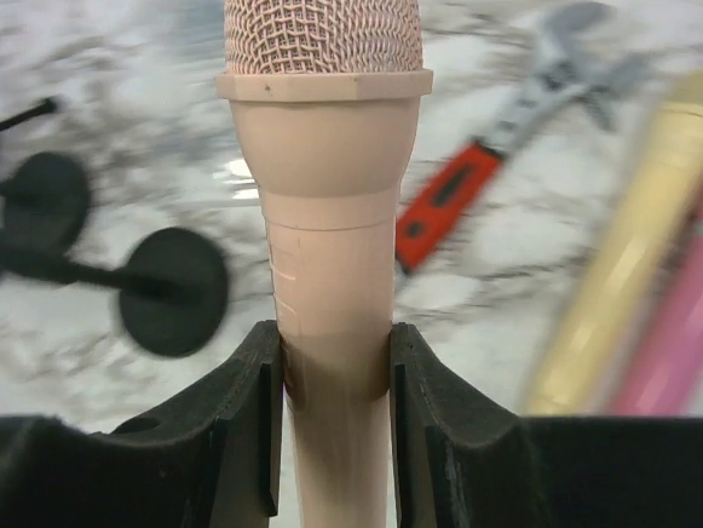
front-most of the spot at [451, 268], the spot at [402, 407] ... The spot at [402, 407]
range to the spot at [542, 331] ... 30.5 cm
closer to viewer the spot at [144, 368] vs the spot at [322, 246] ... The spot at [322, 246]
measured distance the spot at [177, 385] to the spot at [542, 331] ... 28.2 cm
